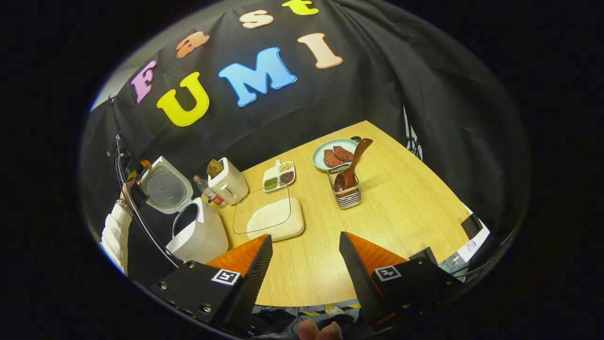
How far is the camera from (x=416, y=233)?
27.1 cm

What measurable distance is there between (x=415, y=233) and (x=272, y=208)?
1.466 ft

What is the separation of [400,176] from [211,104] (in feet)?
3.012

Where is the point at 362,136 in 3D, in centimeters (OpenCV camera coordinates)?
(27.0, -18.6, 62.8)

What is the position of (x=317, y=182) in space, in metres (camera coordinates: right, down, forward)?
(0.053, 0.038, 0.544)

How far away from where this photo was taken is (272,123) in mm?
767

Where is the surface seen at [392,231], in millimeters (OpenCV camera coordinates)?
(231, 168, 312)

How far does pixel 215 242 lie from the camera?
390mm

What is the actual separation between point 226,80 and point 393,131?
3.273 ft

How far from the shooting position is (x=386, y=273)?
0.062m

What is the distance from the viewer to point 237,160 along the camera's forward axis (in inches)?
33.11

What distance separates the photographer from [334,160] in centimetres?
56.6

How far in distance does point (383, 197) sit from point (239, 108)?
0.785 meters

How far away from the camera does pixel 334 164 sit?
21.80 inches

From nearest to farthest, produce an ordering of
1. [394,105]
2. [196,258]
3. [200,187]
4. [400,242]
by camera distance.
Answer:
[400,242] → [196,258] → [200,187] → [394,105]

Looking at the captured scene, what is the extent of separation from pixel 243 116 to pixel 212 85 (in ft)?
0.923

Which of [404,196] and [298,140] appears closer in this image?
[404,196]

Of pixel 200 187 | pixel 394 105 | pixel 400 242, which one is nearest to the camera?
pixel 400 242

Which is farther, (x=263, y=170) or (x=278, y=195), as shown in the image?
(x=263, y=170)

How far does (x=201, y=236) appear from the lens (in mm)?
348

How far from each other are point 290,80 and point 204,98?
0.462 metres

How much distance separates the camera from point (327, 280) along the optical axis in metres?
0.283

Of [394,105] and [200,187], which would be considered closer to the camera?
[200,187]
